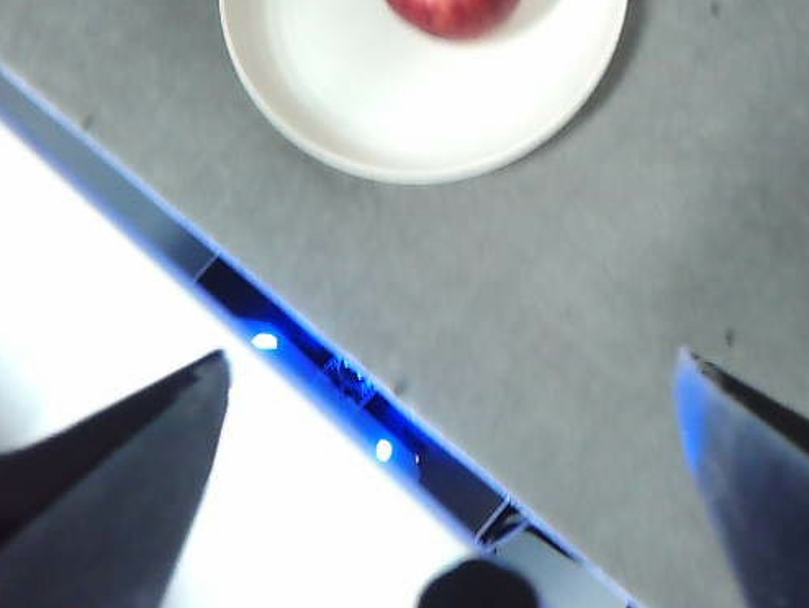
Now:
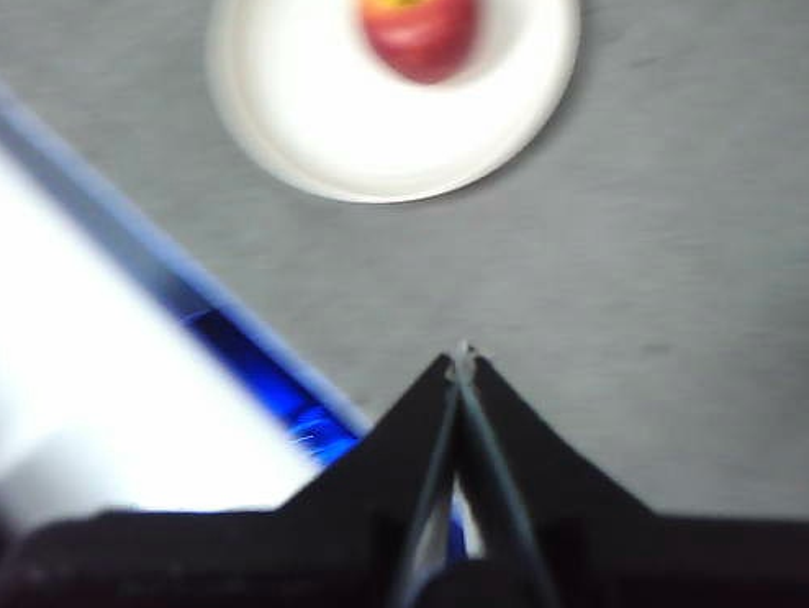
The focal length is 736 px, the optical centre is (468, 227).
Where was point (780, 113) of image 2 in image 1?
out of view
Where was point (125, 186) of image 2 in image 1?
[129, 159]
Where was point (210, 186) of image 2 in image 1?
[223, 158]
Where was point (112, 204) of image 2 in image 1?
[116, 179]
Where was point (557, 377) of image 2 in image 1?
[613, 371]
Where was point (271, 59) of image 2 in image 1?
[284, 11]
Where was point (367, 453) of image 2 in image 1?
on the gripper
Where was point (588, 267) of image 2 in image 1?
[648, 248]
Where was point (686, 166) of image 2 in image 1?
[763, 130]
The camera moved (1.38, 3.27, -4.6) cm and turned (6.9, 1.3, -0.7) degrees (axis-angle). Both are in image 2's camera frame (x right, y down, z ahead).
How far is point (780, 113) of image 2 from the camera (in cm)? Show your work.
In image 1: out of view, so can't triangulate
Estimated depth ≈ 42.0 cm
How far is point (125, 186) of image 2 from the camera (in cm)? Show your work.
In image 1: (129, 159)
Lens distortion: small
Without the rotation = (129, 159) rotated by (-6.9, -1.3, 0.7) degrees = (110, 243)
Parallax in y = 243 − 186 = 57 px
Pixels from centre = 243 − 227 = 16 px
Depth = (focal length × move down − pixels from centre × move ahead) ÷ parallax = (736 × 3.27 − 16 × (-4.6)) ÷ 57 = (2406.72 − (-73.6)) ÷ 57 = 2480.32 ÷ 57 = 43.5 cm
